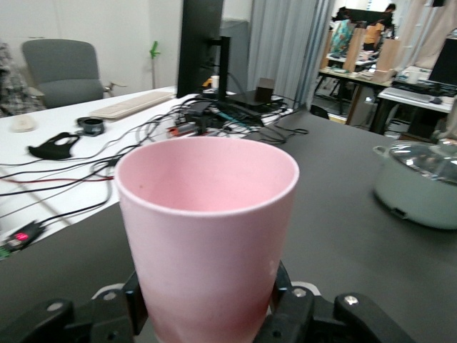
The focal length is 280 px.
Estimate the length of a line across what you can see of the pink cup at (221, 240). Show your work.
True size ≈ 5.4 cm
Opposite edges: (128, 240), (283, 240)
Apparent size = 283 − 128 = 155 px
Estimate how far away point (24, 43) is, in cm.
164.7
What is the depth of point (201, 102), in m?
1.179
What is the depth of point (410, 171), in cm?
64.7
